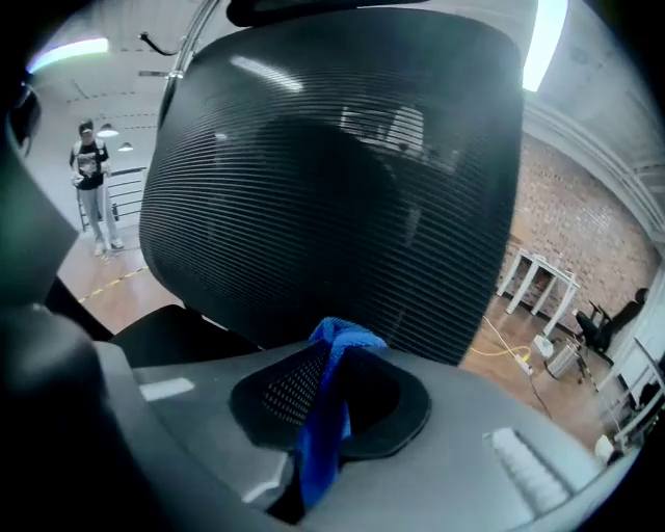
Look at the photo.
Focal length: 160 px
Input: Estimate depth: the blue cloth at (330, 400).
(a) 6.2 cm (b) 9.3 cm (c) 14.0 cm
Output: b
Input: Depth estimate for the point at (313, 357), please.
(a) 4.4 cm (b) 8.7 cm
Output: b
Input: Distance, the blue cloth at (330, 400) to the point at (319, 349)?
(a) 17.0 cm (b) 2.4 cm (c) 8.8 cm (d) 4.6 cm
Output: d
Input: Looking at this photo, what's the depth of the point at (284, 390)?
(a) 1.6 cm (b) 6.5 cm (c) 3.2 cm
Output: b
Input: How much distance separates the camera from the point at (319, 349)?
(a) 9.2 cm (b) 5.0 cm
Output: a
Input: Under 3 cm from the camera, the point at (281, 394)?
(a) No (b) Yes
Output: a
